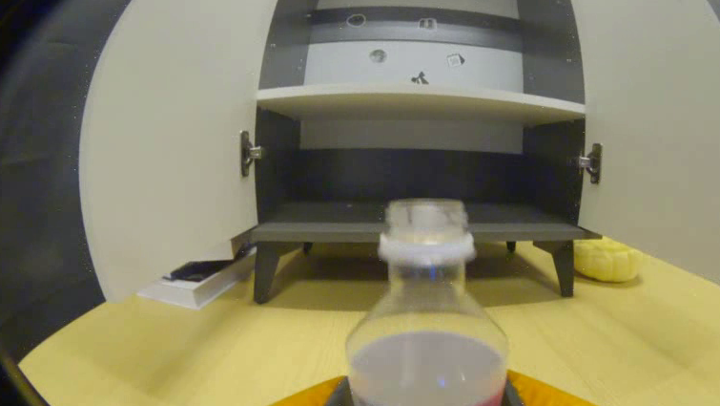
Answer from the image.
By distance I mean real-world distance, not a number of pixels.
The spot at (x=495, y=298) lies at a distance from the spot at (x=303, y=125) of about 20.4 in.
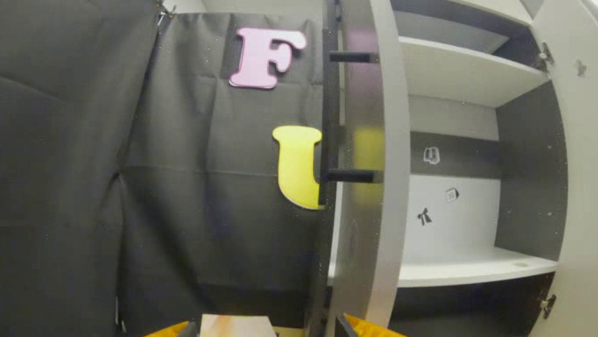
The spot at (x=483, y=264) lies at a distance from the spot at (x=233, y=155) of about 31.0 in.
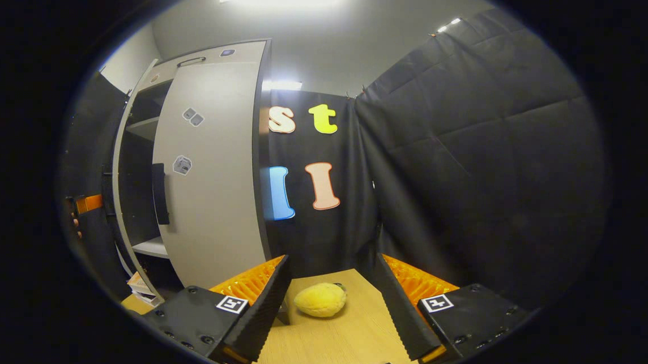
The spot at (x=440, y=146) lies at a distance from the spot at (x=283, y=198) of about 31.5 in.
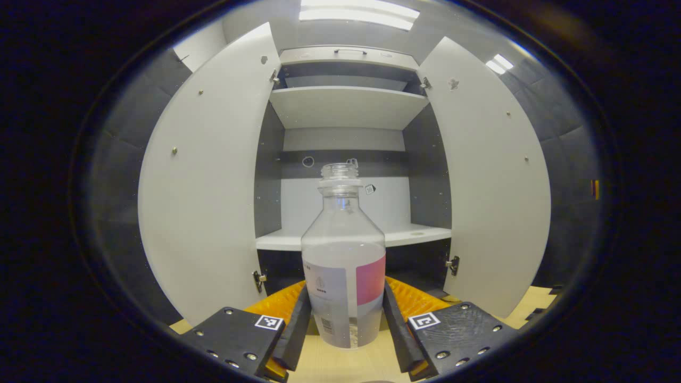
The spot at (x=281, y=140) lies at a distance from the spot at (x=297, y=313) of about 25.2 in.
